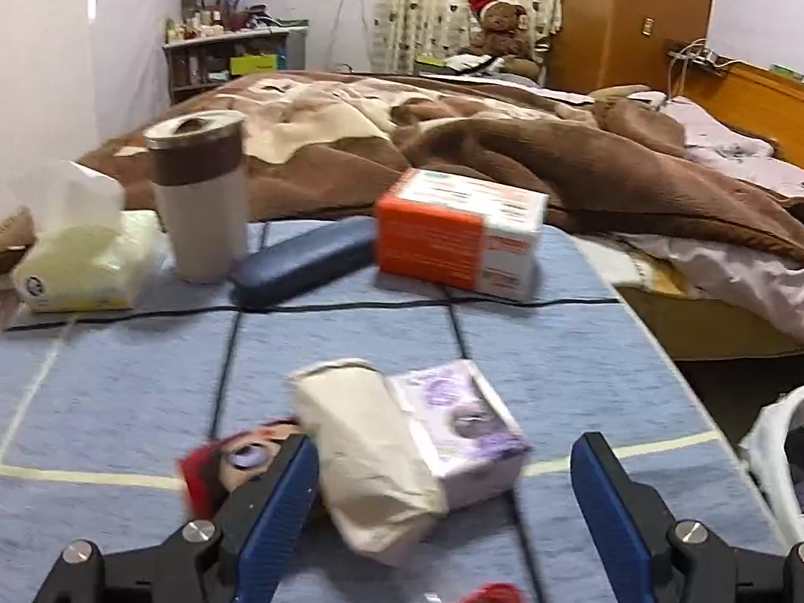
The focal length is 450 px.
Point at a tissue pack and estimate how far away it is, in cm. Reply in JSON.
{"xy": [471, 442], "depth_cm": 20.8}
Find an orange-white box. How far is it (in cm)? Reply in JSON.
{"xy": [446, 229], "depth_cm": 34.2}
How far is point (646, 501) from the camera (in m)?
0.09
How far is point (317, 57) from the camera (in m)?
2.24
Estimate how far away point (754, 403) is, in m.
0.98
